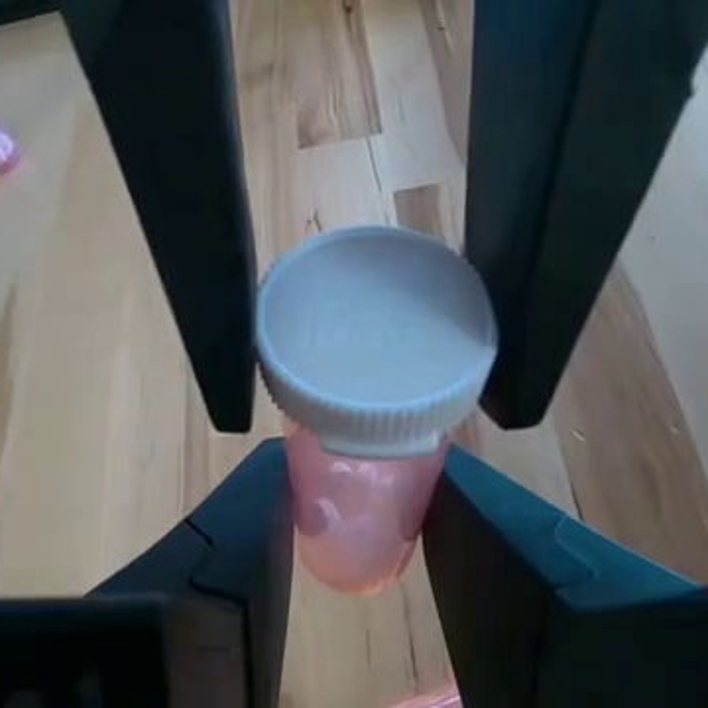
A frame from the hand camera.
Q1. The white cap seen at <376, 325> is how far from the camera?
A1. approximately 2.7 in

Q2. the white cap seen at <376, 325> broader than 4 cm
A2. no

